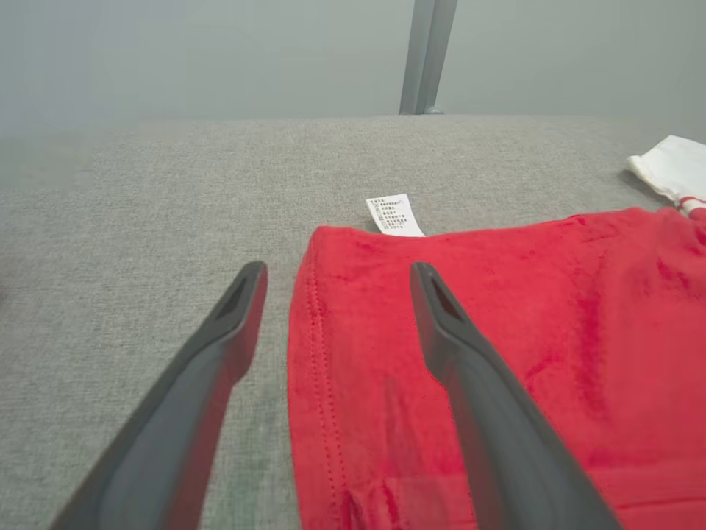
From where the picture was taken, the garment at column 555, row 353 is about 159 mm away.
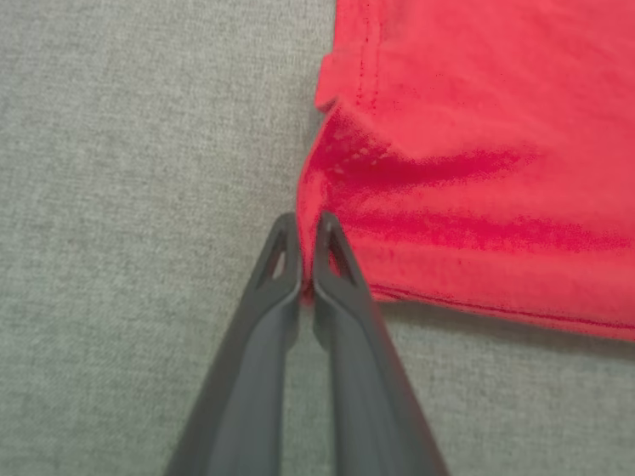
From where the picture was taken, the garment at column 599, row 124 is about 152 mm away.
